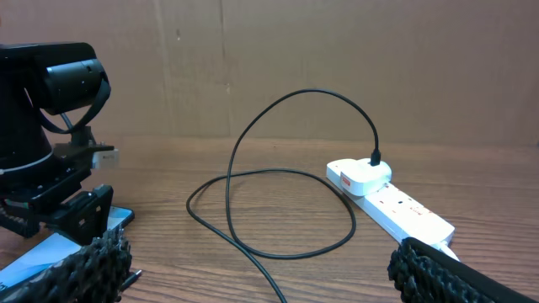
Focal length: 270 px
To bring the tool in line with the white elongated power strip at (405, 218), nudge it right.
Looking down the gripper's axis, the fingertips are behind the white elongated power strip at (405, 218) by 7.8 inches.
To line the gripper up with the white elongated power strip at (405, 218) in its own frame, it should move 6.6 inches to the right and 5.6 inches down.
